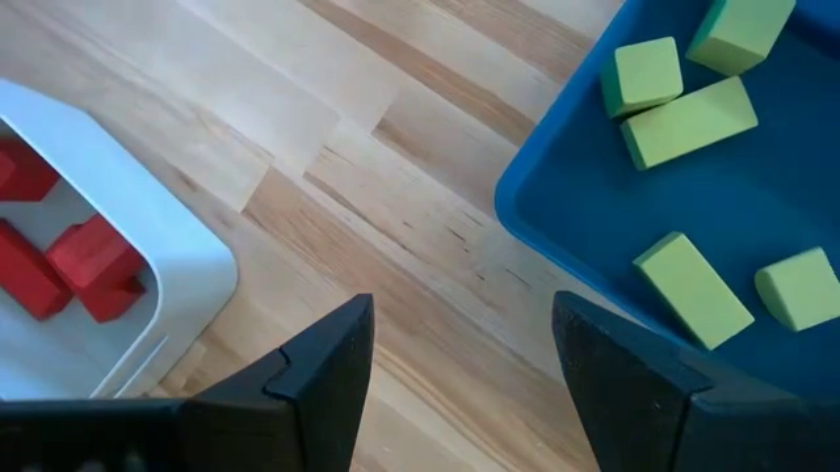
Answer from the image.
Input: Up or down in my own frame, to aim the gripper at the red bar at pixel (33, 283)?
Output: In the tool frame, the vertical direction toward the red bar at pixel (33, 283) is down.
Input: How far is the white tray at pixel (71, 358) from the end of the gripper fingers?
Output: About 12.5 in from the white tray at pixel (71, 358).
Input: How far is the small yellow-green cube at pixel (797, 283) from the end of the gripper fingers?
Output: About 8.5 in from the small yellow-green cube at pixel (797, 283).
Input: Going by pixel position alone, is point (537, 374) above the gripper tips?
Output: No.
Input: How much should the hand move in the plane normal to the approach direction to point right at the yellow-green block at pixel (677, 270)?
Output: The in-plane displacement from the gripper axis to the yellow-green block at pixel (677, 270) amounts to 5.0 in right and 1.7 in down.
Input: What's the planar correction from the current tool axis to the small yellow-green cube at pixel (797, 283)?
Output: The in-plane displacement from the gripper axis to the small yellow-green cube at pixel (797, 283) amounts to 7.3 in right and 1.8 in down.
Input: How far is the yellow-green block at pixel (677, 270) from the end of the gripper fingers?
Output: About 6.9 in from the yellow-green block at pixel (677, 270).
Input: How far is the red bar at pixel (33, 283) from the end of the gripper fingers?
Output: About 12.5 in from the red bar at pixel (33, 283).
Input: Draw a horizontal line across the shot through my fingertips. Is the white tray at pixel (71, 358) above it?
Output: No.
